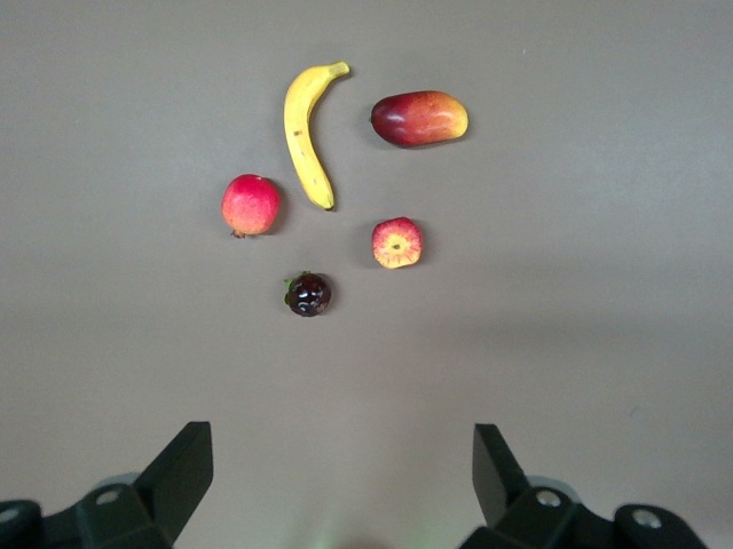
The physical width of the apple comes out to 6.4 centimeters.
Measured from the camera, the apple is 56.4 centimeters away.
